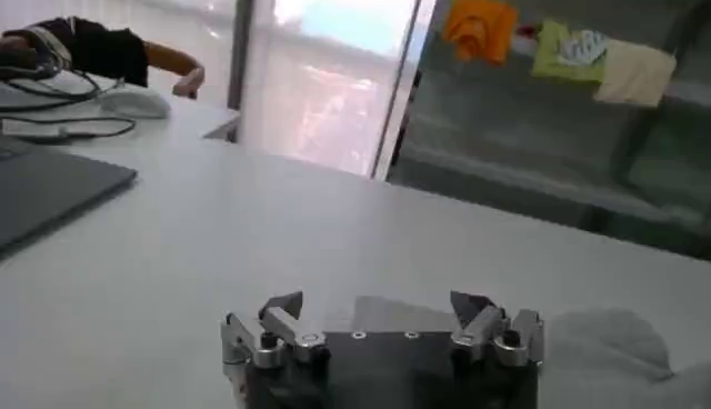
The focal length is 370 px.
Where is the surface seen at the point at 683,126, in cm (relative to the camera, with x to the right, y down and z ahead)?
(108.3, -27.5, 120.5)

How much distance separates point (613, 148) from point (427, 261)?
1.46 m

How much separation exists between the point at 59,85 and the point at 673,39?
6.018ft

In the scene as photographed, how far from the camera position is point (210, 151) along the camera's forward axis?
1.742ft

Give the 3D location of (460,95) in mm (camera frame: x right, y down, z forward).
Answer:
(401, -440, 1411)

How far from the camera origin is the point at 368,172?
1.75m

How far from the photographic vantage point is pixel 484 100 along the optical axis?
141.4 cm

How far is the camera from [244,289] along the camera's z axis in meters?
0.29

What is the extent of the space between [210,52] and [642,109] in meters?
1.79

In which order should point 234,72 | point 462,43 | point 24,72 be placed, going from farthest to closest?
1. point 234,72
2. point 462,43
3. point 24,72

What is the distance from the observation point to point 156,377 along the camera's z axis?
0.683ft

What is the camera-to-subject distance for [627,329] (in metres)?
0.28

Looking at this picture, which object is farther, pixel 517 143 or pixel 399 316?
pixel 517 143

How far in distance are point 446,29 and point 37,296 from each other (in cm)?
103.2

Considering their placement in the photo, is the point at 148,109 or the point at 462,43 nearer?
the point at 148,109

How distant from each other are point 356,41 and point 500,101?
64.7 centimetres

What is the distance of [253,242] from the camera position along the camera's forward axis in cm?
35.2

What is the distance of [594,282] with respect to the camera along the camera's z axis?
1.486ft

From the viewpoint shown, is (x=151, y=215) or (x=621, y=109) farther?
(x=621, y=109)

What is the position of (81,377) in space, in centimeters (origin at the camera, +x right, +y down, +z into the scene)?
(-15.0, 9.1, 19.8)

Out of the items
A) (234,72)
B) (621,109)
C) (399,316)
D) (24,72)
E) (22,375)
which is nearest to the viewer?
(22,375)

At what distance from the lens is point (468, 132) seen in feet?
4.83

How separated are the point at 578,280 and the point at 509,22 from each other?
0.80 m
